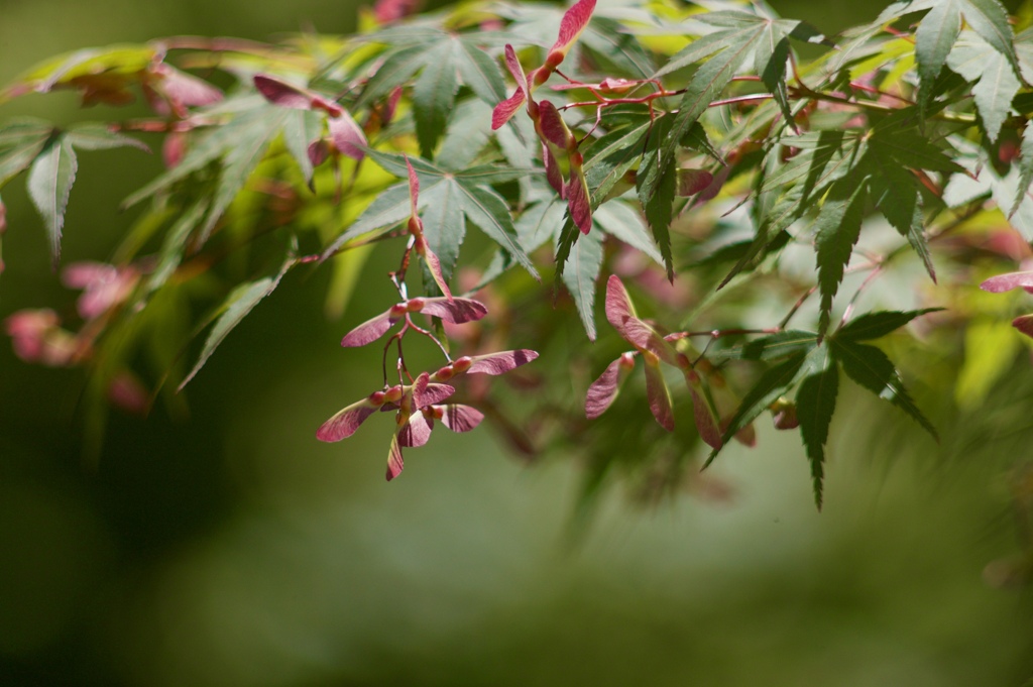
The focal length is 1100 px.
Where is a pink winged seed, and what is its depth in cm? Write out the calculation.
Pixel: (659, 396)
Edge pixels: (647, 359), (669, 431)
Size in the image = √((669 − 647)² + (431 − 359)²) = 75 px
True size ≈ 1.5 cm
Depth = focal length × true size / size in the image = 1100 × 1.5 / 75 = 22.0 cm
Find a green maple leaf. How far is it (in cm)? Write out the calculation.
Pixel: (447, 207)
Edge pixels: (373, 203), (507, 211)
Size in the image = √((507 − 373)² + (211 − 203)²) = 134 px
True size ≈ 2.8 cm
Depth = focal length × true size / size in the image = 1100 × 2.8 / 134 = 23.0 cm
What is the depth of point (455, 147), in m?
0.249
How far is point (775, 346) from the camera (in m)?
0.234
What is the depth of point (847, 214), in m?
0.210
